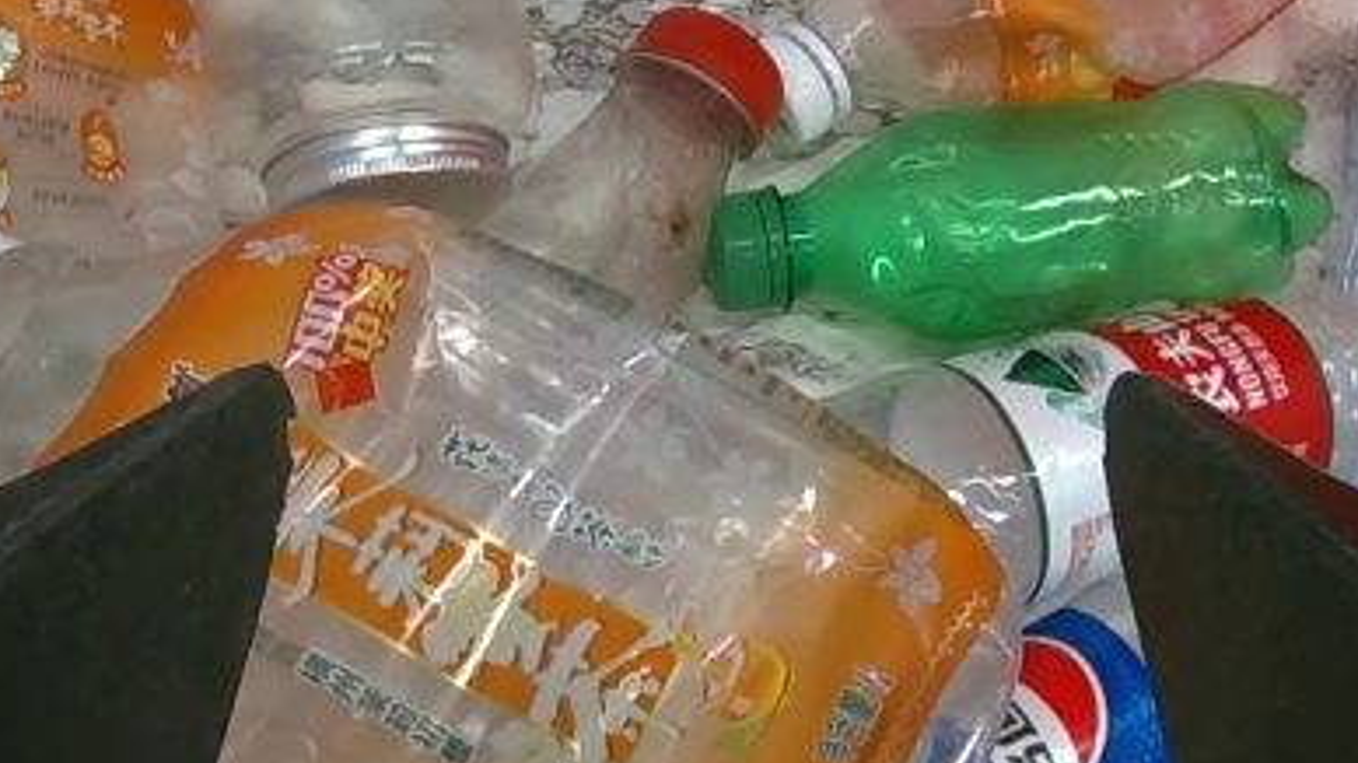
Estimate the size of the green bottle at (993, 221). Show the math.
Physical size ≈ 15.6 cm
Edge pixels: (712, 261), (1305, 177)
Size in pixels = √((1305 − 712)² + (261 − 177)²) = 599 px
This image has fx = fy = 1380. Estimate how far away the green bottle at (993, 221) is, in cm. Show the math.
Depth = focal length × physical size / size in pixels = 1380 × 15.6 / 599 = 35.9 cm
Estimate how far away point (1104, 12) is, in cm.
36.9
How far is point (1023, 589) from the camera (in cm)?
31.1
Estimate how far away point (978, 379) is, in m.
0.321
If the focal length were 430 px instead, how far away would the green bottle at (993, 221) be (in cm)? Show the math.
Depth = focal length × physical size / size in pixels = 430 × 15.6 / 599 = 11.2 cm
